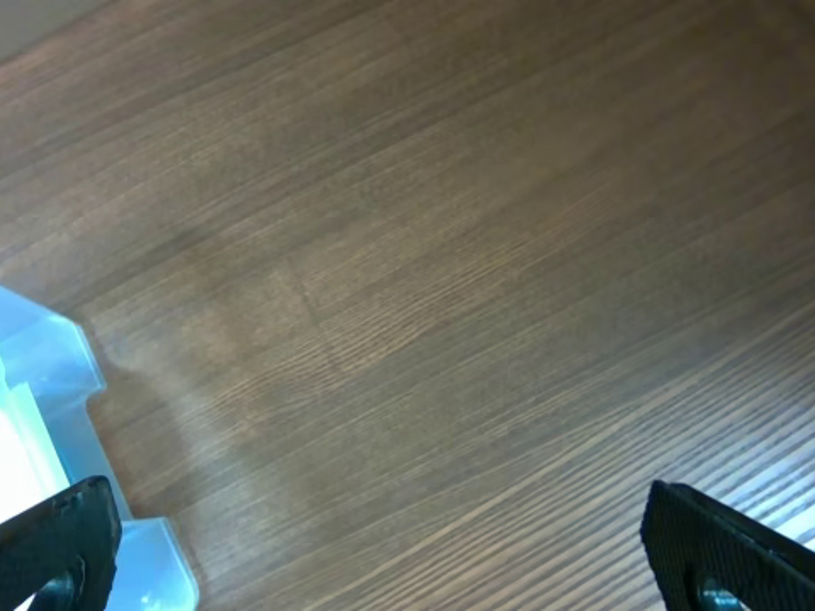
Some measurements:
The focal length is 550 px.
**Question:** The container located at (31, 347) left of the gripper?
**Answer:** Yes

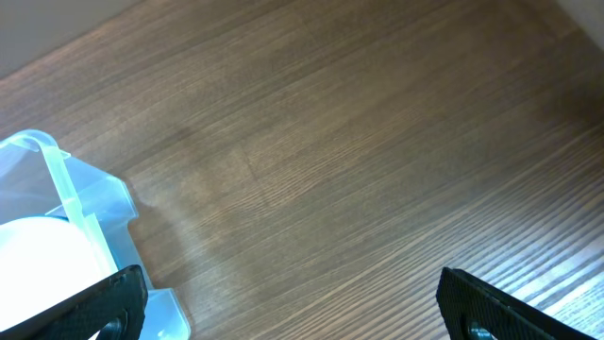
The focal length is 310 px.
**Question:** The container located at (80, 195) left of the gripper?
**Answer:** Yes

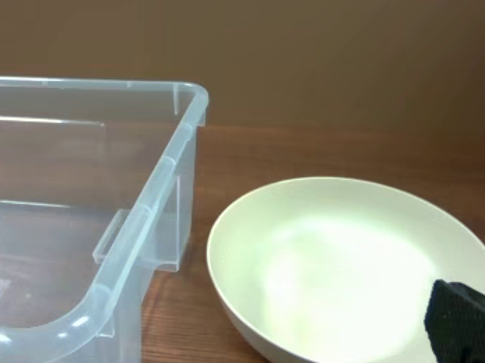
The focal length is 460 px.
**Question:** The container located at (4, 179) left of the gripper?
**Answer:** Yes

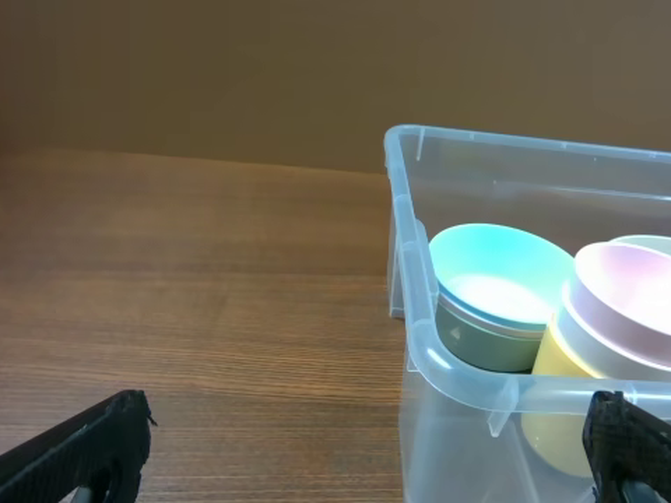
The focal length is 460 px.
**Question:** The container located at (585, 194) left of the gripper?
**Answer:** No

